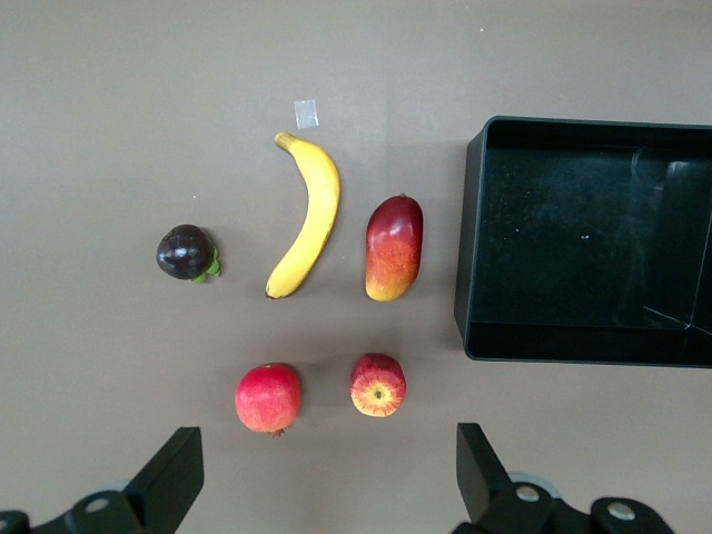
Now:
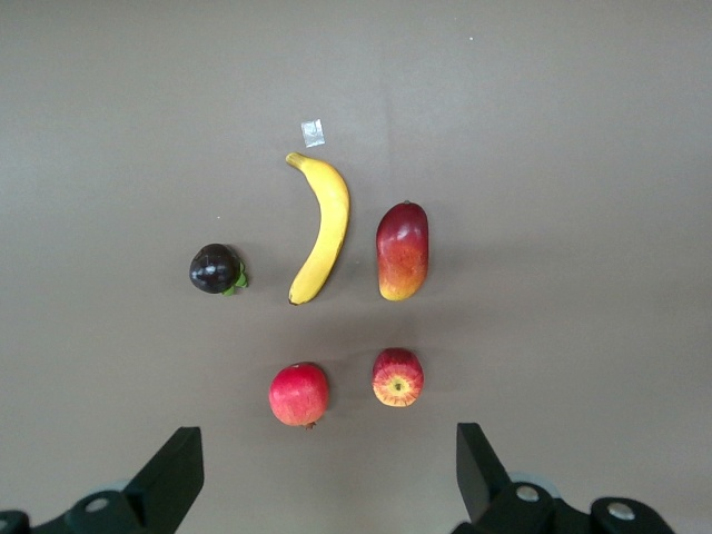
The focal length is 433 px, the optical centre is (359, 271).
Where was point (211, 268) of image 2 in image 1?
[182, 250]
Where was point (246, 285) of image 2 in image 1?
[219, 273]
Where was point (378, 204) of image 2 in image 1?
[371, 196]
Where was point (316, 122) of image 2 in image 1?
[311, 103]
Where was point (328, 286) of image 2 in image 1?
[310, 281]
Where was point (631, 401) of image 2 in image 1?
[616, 423]
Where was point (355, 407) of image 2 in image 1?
[328, 415]
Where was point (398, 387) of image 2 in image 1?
[379, 395]
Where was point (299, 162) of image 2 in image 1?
[289, 143]
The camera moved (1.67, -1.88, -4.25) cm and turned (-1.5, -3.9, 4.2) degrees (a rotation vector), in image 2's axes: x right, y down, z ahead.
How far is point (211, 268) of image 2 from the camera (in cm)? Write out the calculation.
Match in image 1: (182, 250)
Lens distortion: small
With the camera's turn undone = (182, 250) rotated by (1.5, 3.9, -4.2) degrees = (214, 251)
Shift in y = 251 - 268 = -17 px
Pixels from centre = 251 - 271 = -20 px
Depth = (focal length * move down - pixels from centre * move ahead) / shift = (433 * (-1.88) - (-20) * (-4.25)) / (-17) = (-814.04 - 85) / (-17) = -899.04 / (-17) = 52.9 cm
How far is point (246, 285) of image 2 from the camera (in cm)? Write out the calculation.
Match in image 1: (219, 273)
Lens distortion: small
With the camera's turn undone = (219, 273) rotated by (1.5, 3.9, -4.2) degrees = (251, 271)
Shift in y = 271 - 285 = -14 px
Pixels from centre = 271 - 271 = 0 px
Depth = (focal length * move down - pixels from centre * move ahead) / shift = (433 * (-1.88) - 0 * (-4.25)) / (-14) = (-814.04 - 0) / (-14) = -814.04 / (-14) = 58.1 cm
